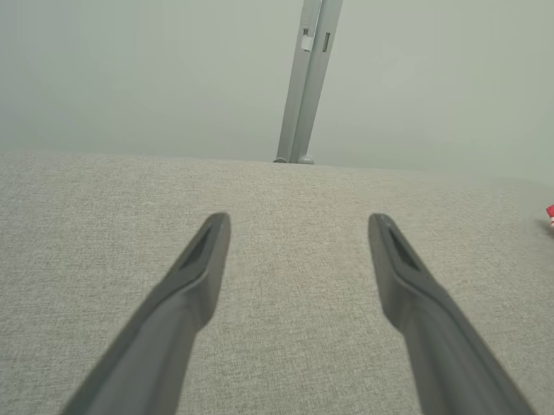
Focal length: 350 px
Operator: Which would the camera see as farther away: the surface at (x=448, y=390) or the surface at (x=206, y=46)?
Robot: surface at (x=206, y=46)
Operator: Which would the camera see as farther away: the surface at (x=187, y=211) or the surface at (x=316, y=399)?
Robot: surface at (x=187, y=211)
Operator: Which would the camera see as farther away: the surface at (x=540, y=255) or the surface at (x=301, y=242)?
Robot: surface at (x=540, y=255)
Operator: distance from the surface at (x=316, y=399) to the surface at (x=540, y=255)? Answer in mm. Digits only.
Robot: 306
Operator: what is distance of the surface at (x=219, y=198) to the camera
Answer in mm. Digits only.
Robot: 330
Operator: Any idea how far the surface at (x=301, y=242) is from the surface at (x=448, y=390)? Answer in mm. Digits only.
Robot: 231
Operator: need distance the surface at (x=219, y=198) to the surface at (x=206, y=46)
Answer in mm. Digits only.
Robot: 398
